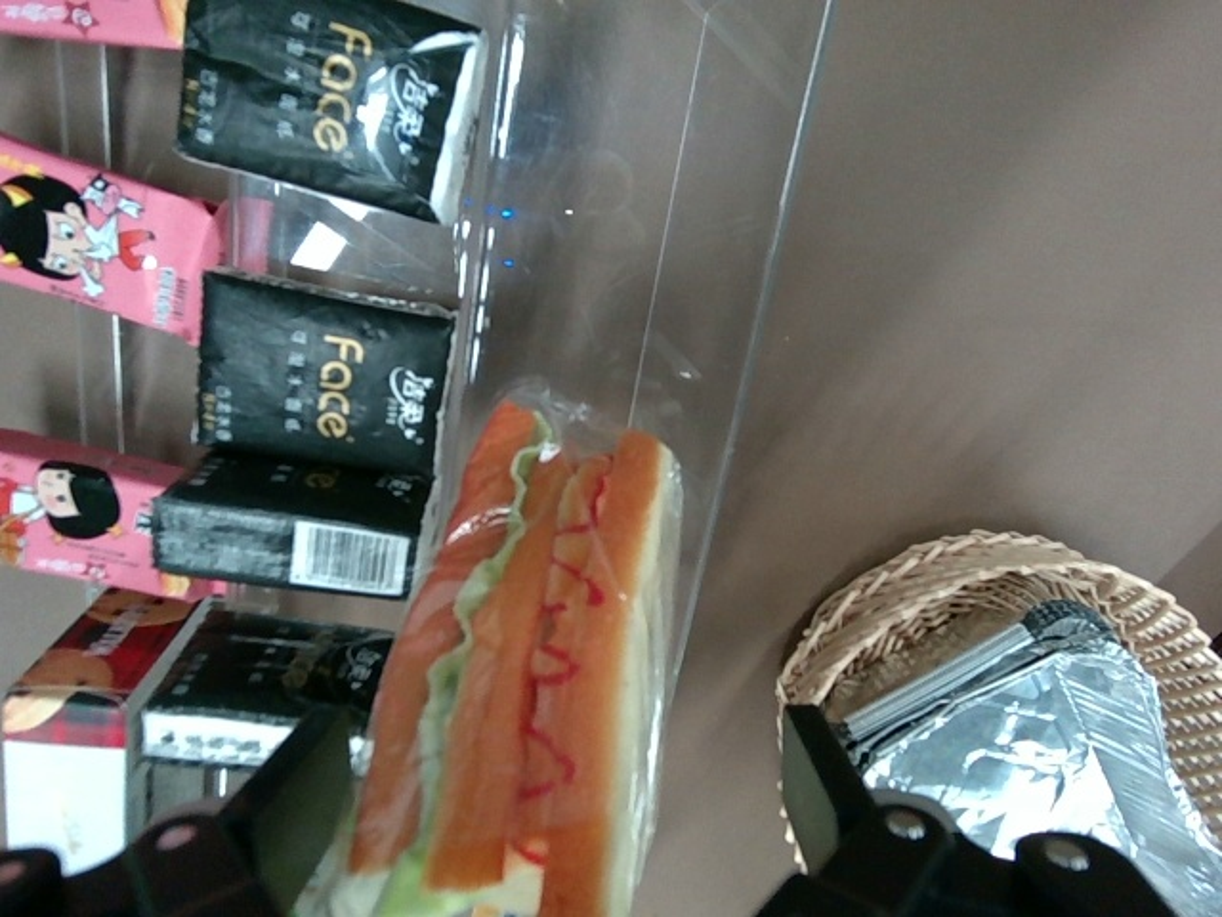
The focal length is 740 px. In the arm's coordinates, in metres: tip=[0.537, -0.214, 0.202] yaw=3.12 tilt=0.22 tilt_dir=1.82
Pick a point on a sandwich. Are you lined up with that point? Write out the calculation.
Sandwich: at (543, 650)
Spot straight below the gripper: (573, 712)
Offset right in the picture ≈ -0.004 m
Offset up in the picture ≈ 0.023 m
Picture right, in the arm's axes = (cos(yaw), sin(yaw)) = (cos(3.12), sin(3.12)) = (-1.000, 0.022)
Picture up, in the arm's axes = (-sin(yaw), cos(yaw)) = (-0.022, -1.000)
Move = offset right · picture right + offset up · picture up = -0.004 · (-1.000, 0.022) + 0.023 · (-0.022, -1.000) = (0.003, -0.023) m
New position = tip + move = (0.537, -0.214) + (0.003, -0.023) = (0.540, -0.237) m
Distance to move = √(0.003² + (-0.023)²) = 0.023 m
Lined up (within 0.02 m)? 0.023 ≥ 0.02, so no
